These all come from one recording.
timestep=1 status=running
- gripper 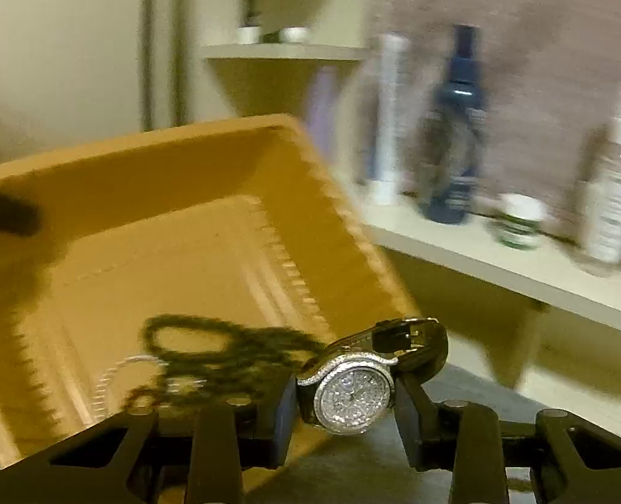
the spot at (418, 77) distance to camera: 13.9 inches
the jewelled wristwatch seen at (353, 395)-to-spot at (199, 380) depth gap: 5.6 inches
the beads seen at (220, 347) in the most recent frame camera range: 11.5 inches
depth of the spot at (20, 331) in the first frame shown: 9.1 inches
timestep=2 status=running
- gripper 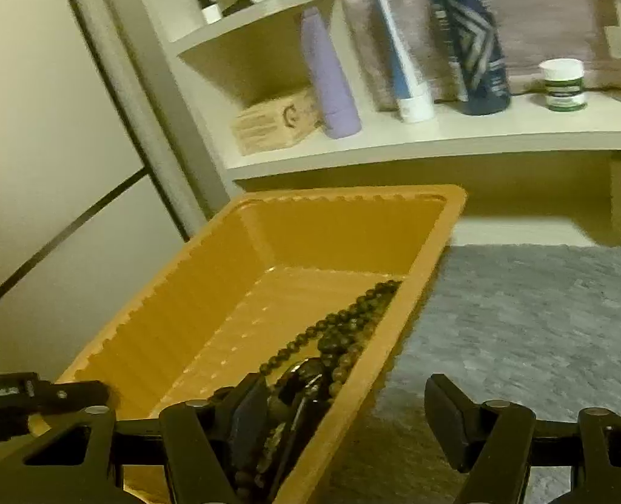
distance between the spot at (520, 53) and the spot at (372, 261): 8.1 inches
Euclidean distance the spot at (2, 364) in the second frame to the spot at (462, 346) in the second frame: 18.1 inches
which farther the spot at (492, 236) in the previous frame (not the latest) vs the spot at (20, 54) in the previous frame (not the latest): the spot at (20, 54) in the previous frame (not the latest)
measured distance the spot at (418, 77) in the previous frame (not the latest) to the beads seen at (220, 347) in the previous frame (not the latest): 10.4 inches
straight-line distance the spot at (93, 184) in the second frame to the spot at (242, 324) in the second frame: 11.1 inches
